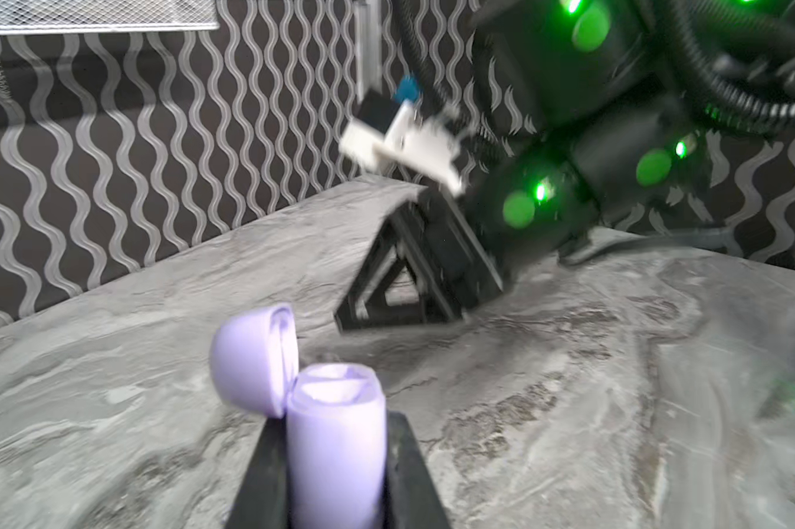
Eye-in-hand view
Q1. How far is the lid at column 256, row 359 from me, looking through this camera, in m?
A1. Approximately 0.082 metres.

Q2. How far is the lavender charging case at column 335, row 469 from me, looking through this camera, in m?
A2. Approximately 0.071 metres.

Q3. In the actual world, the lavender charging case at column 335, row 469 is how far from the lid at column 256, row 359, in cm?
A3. It comes to 2.5 centimetres.

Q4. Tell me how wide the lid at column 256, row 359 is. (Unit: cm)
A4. The lid at column 256, row 359: about 1.9 centimetres.

